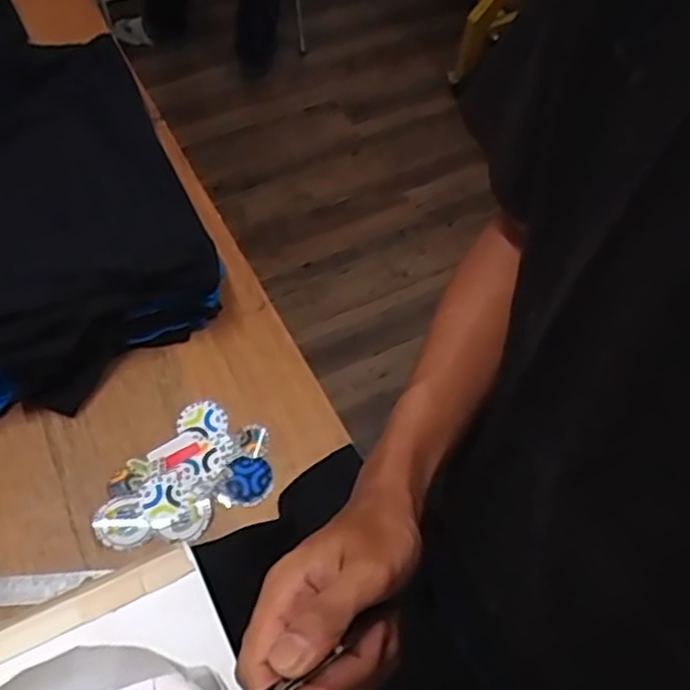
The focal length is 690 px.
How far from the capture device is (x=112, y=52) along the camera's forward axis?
1.001 meters

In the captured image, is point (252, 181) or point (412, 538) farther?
point (252, 181)

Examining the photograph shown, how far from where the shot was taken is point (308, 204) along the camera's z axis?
79.37 inches

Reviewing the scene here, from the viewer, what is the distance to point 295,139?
7.142ft

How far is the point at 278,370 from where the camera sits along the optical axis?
845 millimetres

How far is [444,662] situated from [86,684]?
13.19 inches

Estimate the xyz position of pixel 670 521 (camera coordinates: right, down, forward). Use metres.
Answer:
(0.169, 0.092, 0.361)

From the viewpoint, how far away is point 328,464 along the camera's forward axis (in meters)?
0.775

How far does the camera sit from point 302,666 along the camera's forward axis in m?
0.300

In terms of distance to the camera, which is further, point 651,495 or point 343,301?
point 343,301

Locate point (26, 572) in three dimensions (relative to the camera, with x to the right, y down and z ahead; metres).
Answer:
(-0.320, 0.229, 0.697)

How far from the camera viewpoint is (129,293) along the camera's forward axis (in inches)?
29.97

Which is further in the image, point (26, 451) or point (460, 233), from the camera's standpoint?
point (460, 233)

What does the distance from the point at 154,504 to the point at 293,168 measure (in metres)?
1.525

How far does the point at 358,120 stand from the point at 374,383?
98.6 cm

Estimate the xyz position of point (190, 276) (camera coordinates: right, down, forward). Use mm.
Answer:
(-175, -77, 782)

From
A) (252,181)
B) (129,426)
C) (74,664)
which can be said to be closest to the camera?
(74,664)

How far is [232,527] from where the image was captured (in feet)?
2.395

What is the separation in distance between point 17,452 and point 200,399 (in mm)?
203

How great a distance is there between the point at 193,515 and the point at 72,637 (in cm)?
22.4

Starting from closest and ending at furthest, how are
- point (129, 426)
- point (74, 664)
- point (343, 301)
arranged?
point (74, 664) < point (129, 426) < point (343, 301)

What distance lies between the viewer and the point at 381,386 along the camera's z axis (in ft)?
5.640

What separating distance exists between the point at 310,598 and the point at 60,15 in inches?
49.12
